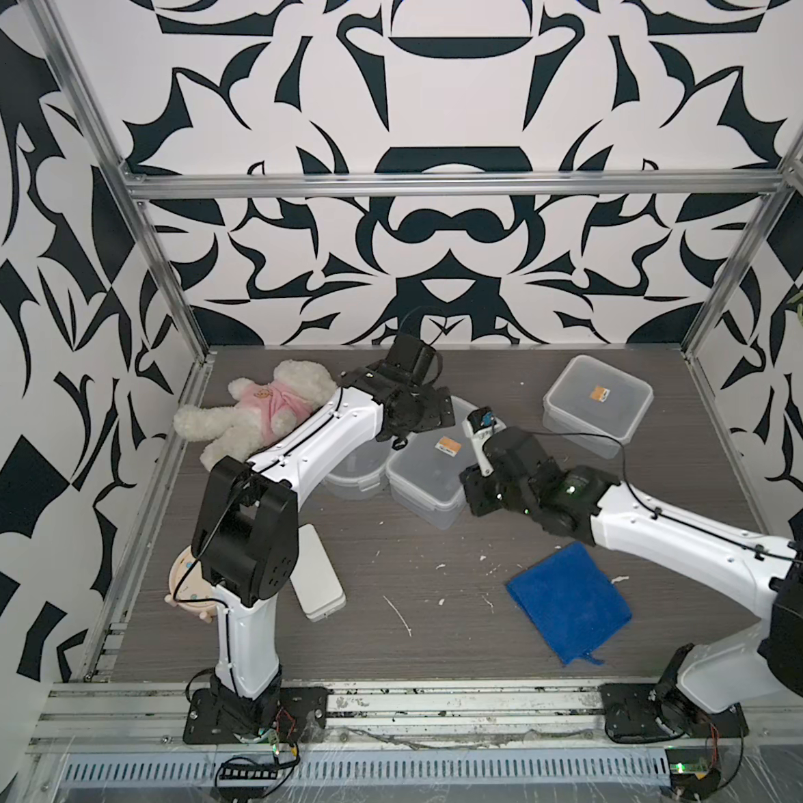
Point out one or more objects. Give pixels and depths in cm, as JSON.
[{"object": "blue cleaning cloth", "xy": [573, 601], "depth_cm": 85.1}]
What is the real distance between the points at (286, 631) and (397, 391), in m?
0.460
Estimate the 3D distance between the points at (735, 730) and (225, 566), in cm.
73.8
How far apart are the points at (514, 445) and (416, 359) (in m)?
0.200
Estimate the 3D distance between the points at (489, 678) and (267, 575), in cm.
46.1
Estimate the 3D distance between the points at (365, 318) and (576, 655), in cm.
80.1
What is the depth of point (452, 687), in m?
0.783
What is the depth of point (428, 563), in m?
0.901
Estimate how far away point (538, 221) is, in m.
1.027
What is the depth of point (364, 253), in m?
1.078
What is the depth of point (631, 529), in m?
0.535
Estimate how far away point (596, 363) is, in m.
1.106
